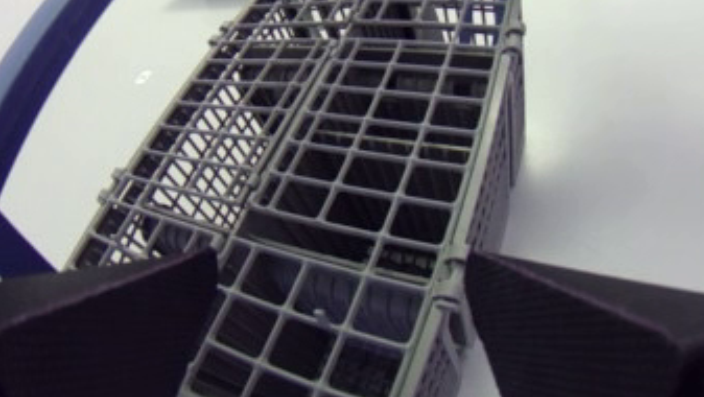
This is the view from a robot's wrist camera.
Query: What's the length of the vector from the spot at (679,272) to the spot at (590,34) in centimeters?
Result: I get 20.1 cm.
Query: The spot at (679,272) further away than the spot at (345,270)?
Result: Yes
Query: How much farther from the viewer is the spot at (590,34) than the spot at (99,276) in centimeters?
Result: 25.0 cm farther.
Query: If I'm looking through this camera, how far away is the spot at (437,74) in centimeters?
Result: I'd say 17.5 cm.
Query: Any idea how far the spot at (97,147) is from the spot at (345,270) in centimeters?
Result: Looks like 38.2 cm.
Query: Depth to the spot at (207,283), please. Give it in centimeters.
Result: The spot at (207,283) sits about 10.3 cm away.
